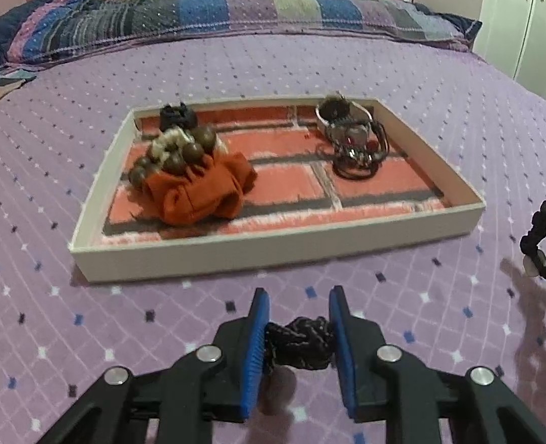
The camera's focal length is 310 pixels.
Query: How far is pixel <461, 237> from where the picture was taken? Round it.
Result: Approx. 24 cm.
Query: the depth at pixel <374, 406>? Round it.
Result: Approx. 6 cm.
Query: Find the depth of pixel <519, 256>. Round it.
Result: Approx. 22 cm.
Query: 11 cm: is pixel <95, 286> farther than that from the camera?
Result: Yep.
